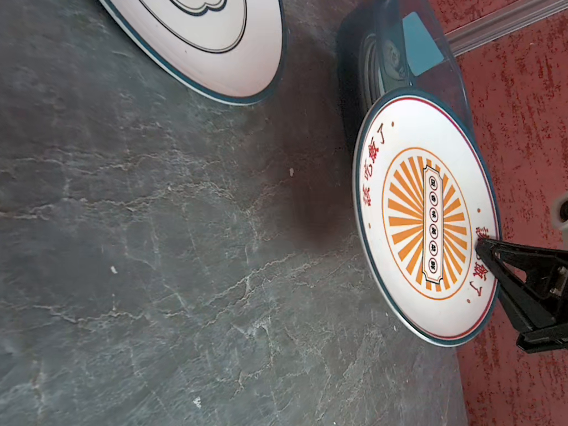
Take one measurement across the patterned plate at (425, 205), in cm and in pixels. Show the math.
True size ≈ 17.6 cm
Edge pixels: (393, 92), (462, 343)
Size in the image = √((462 − 393)² + (343 − 92)²) = 260 px
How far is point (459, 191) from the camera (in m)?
0.325
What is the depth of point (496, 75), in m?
0.715
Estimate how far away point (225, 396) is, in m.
0.223
